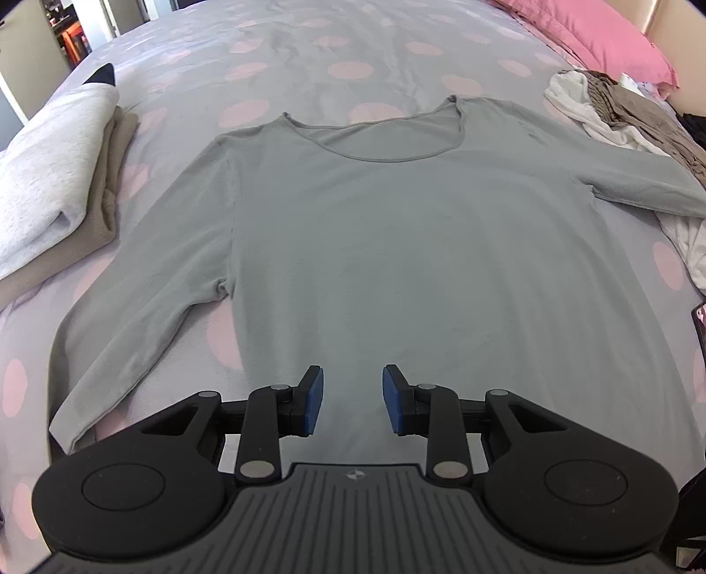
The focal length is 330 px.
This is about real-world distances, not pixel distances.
The distance from point column 362, row 112 to point column 249, row 203 is 192 mm.
The direct distance between point column 174, row 137 and point column 571, row 362 works out to 512 mm.
The estimated depth of point column 362, row 112 from the camera is 364 mm.
